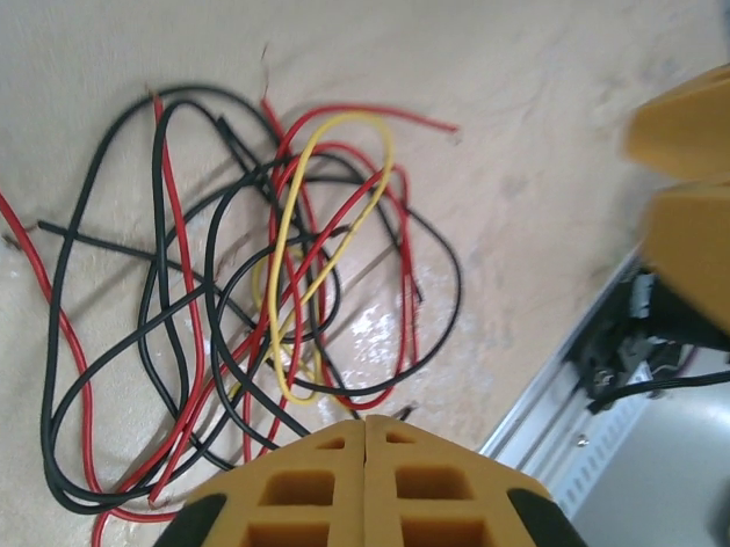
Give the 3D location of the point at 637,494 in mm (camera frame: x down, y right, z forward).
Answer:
(206, 254, 422)

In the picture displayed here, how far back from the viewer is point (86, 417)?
176mm

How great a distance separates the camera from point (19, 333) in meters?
0.164

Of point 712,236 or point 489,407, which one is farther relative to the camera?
point 489,407

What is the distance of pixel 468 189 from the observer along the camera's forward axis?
0.898ft

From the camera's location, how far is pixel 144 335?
183 mm

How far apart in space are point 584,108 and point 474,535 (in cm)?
33.9

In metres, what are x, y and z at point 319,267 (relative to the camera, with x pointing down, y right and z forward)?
(-0.003, -0.022, 0.222)

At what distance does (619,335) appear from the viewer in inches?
14.14

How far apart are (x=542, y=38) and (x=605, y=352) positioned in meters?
0.234

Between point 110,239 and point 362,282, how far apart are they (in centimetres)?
12.0

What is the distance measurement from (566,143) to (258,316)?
247 mm

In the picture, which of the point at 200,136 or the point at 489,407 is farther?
the point at 489,407

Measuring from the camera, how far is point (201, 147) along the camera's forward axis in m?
0.192

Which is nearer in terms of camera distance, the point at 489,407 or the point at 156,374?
the point at 156,374

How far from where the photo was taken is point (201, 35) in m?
0.188

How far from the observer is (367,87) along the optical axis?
232 mm

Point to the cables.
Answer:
(281, 287)
